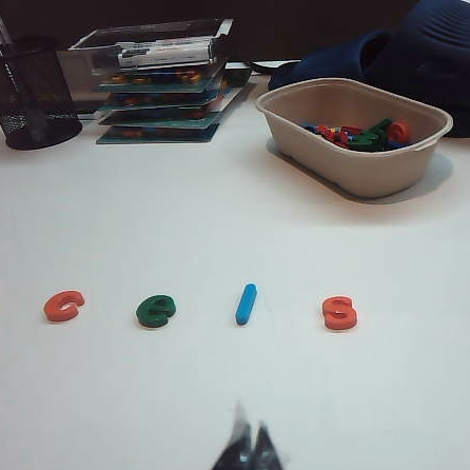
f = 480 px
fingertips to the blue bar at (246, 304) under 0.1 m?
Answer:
Nope
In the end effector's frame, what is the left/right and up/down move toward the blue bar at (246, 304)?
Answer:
Left 0.026 m and down 0.102 m
